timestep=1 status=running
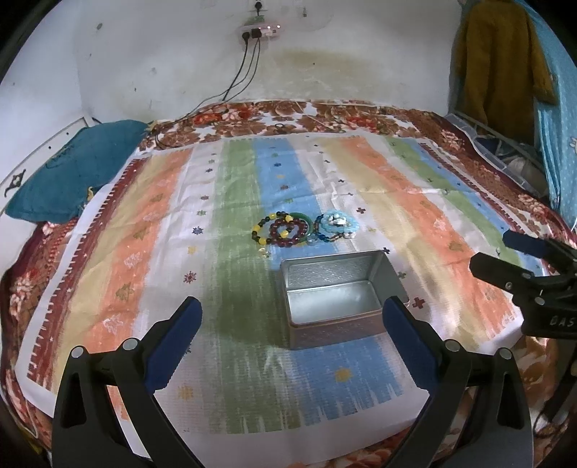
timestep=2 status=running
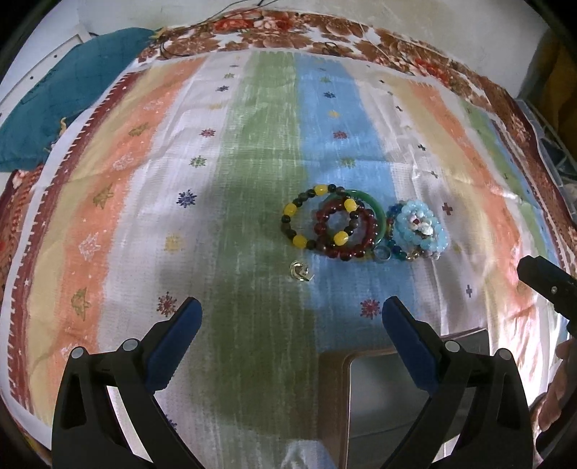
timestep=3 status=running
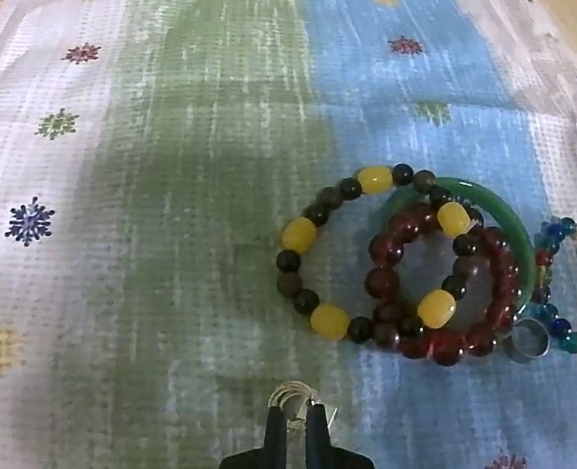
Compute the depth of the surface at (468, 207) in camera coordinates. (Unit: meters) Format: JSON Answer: {"answer_m": 0.182}
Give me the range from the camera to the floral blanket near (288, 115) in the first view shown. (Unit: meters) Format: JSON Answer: {"answer_m": 0.872}
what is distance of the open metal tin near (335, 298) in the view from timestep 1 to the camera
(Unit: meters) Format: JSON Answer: {"answer_m": 0.303}
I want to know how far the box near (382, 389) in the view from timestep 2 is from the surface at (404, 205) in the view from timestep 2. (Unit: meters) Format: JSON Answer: {"answer_m": 0.203}
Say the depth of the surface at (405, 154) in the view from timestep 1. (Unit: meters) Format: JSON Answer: {"answer_m": 0.714}
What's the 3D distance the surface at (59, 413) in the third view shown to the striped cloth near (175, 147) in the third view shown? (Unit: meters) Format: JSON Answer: {"answer_m": 0.122}
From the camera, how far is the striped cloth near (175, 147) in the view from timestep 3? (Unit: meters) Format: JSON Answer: {"answer_m": 0.190}
